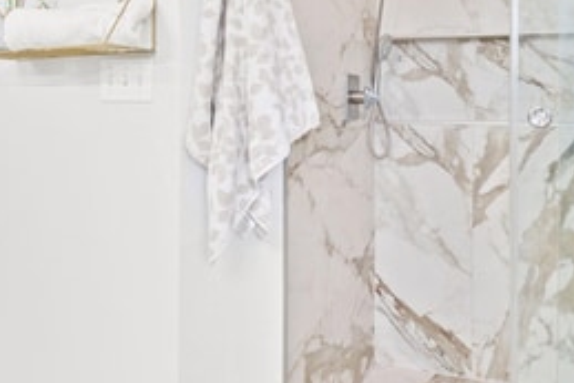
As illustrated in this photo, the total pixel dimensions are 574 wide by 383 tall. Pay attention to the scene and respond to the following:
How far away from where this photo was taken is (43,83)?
1745mm

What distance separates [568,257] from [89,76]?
130 cm

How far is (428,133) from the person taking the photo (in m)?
2.56

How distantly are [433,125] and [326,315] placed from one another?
891mm

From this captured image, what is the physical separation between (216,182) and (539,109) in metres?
0.81

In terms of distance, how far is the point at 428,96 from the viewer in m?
2.52

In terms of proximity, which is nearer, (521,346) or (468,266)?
(521,346)

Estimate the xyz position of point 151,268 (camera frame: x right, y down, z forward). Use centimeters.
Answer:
(-33, 18, 167)

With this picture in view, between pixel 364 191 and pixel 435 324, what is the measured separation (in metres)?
0.62

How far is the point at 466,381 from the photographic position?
2613 mm

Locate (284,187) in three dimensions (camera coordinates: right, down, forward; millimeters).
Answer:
(-1, -20, 1780)

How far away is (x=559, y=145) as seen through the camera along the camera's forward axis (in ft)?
5.03

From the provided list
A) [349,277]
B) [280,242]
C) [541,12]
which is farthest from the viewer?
[349,277]

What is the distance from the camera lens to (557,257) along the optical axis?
1598 mm

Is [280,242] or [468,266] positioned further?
[468,266]

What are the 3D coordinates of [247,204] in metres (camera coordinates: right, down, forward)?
(-0.09, 0.02, 1.63)

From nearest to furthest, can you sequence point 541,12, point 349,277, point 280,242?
point 541,12
point 280,242
point 349,277

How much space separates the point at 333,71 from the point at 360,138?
0.41m

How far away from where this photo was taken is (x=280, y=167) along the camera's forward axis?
1756 millimetres

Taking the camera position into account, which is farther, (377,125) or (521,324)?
(377,125)

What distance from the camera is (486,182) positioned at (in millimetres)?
2502

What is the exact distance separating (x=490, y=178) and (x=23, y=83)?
1697 millimetres

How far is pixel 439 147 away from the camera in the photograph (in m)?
2.55
